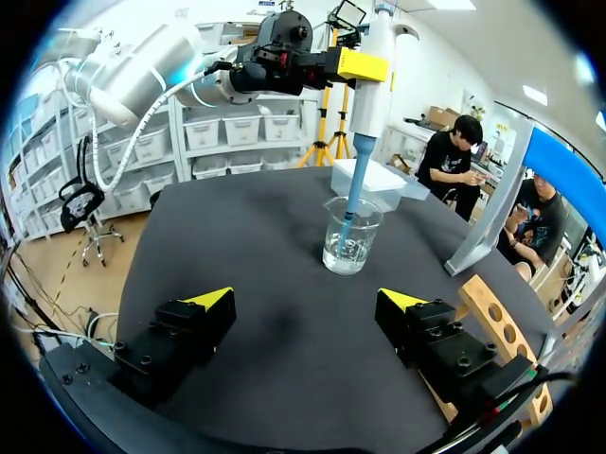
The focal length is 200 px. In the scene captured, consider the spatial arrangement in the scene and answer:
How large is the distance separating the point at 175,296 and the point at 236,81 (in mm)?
273

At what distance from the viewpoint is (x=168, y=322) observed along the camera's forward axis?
0.064 metres

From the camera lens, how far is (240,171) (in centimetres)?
159.5

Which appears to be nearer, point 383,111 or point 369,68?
point 369,68

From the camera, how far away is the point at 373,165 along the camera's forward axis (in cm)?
40.6

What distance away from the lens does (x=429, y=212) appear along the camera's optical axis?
396 mm

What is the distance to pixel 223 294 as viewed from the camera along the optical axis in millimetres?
101

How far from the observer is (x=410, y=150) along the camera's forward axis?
253.4cm

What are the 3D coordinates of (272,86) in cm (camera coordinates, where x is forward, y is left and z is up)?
(18.1, 3.8, 14.7)

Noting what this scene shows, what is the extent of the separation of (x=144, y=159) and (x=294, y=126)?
1.285 meters

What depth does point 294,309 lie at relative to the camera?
203mm

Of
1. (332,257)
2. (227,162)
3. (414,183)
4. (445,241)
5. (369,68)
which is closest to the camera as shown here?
(369,68)

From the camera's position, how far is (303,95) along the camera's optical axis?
138.9 centimetres

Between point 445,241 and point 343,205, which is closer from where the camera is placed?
point 343,205

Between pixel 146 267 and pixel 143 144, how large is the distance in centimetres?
146.8

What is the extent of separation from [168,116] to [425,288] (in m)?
2.005

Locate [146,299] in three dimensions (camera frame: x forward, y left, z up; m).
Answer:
(0.176, 0.201, -0.099)

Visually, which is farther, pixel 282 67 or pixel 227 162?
pixel 227 162

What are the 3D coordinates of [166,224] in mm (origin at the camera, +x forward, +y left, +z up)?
(294, 251, -7)

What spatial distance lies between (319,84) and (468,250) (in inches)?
12.15

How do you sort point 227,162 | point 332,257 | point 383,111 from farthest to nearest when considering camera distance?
point 227,162
point 332,257
point 383,111

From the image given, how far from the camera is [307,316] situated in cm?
19.8

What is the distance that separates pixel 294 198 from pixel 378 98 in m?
0.274
